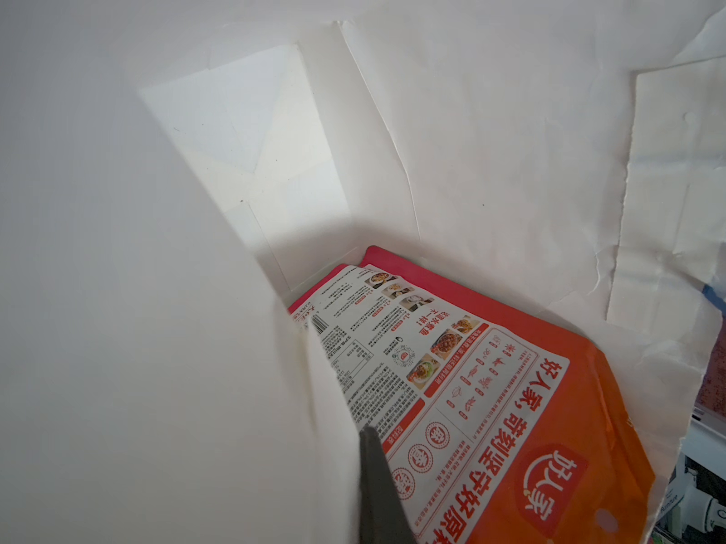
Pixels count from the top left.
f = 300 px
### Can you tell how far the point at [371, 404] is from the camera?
around 7.8in

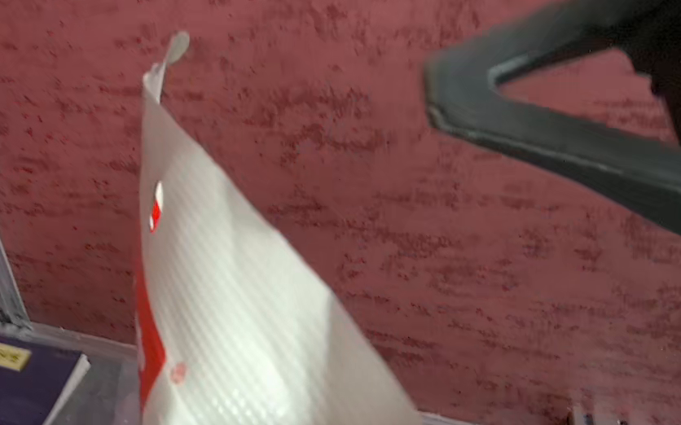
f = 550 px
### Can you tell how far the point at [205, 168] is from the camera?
around 3.8in

